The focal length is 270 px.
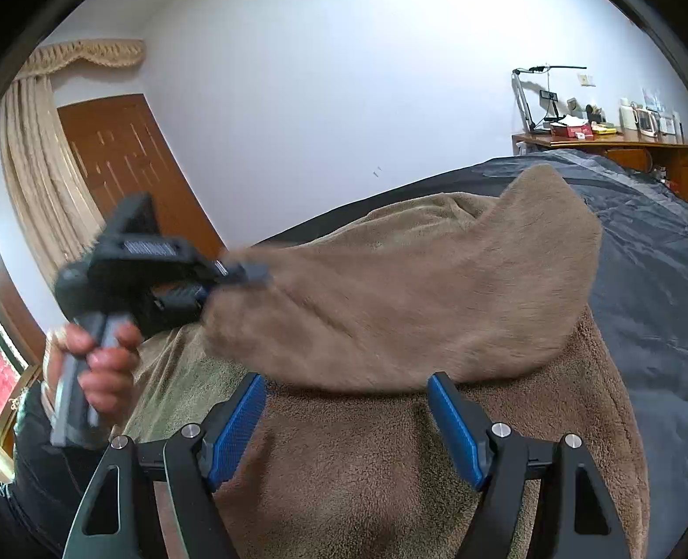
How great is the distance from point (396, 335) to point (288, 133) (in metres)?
1.66

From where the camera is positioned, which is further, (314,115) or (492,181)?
(314,115)

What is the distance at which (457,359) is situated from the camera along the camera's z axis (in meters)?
0.14

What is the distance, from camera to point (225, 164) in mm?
1630

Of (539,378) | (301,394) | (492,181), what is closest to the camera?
(539,378)

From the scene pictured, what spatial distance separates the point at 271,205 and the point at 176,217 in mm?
682

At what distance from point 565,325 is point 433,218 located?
0.667 ft

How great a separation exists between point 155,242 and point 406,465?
190 millimetres

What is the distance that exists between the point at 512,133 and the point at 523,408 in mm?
1782

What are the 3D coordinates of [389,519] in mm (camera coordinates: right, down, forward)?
(21, 110, 87)

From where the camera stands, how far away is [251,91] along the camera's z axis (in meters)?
1.33

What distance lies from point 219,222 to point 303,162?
814 millimetres

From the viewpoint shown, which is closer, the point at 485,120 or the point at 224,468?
the point at 224,468

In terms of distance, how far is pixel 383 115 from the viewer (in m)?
1.35

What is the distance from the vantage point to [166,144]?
1.54 metres

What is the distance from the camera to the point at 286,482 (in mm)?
122

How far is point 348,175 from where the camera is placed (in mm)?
1585

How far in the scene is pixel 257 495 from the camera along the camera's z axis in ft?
0.39

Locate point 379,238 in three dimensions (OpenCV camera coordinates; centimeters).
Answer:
(4.1, -4.8, 31.6)

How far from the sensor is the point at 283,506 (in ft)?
0.36

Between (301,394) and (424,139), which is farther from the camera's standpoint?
(424,139)

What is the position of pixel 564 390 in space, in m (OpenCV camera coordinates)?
(0.117, 0.056, 0.098)

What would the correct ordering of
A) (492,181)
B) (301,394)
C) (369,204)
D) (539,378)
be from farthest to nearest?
(369,204) → (492,181) → (301,394) → (539,378)
